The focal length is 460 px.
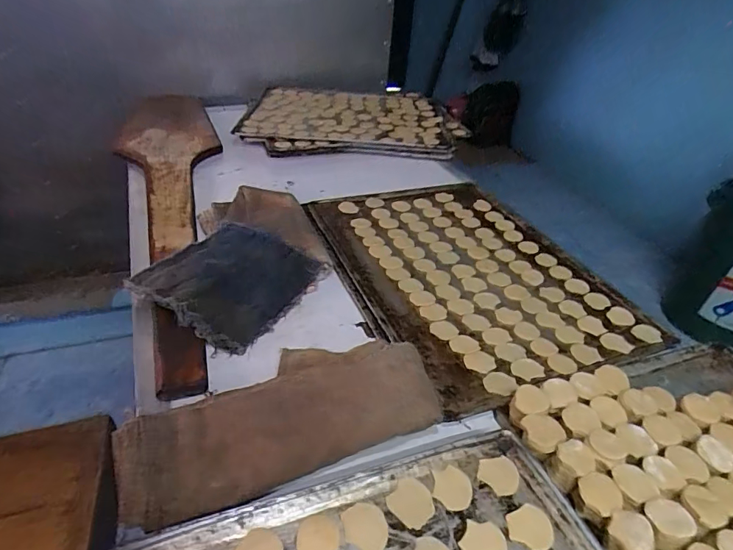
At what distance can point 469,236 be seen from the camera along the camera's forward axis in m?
0.725

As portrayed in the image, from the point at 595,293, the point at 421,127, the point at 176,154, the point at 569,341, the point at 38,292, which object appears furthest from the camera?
the point at 38,292

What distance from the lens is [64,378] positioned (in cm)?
141.2

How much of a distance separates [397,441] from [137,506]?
214 millimetres

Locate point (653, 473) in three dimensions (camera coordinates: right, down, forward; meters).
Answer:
(0.237, 0.164, 0.377)

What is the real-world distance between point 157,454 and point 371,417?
178 mm

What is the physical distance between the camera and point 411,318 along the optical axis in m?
0.557

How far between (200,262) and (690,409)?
55.9cm

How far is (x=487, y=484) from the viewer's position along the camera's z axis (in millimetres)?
357

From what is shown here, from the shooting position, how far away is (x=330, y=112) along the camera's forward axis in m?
1.048

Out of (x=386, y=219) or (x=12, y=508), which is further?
(x=12, y=508)

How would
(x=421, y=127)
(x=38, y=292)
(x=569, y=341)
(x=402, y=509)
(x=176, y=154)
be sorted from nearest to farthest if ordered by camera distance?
(x=402, y=509) < (x=569, y=341) < (x=176, y=154) < (x=421, y=127) < (x=38, y=292)

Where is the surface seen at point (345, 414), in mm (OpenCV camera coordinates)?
(-19, 125, 408)

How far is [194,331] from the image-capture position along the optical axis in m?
0.484

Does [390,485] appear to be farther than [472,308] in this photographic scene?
No

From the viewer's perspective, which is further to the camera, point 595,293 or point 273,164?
point 273,164

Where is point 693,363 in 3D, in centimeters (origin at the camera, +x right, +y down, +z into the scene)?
(38.0, 10.3, 53.1)

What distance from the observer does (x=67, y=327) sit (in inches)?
53.41

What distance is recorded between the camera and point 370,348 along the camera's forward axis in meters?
0.471

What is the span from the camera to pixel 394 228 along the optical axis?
0.724 meters

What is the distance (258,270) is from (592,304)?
0.436 m

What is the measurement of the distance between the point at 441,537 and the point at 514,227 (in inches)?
21.17

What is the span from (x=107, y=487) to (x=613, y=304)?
1006 mm
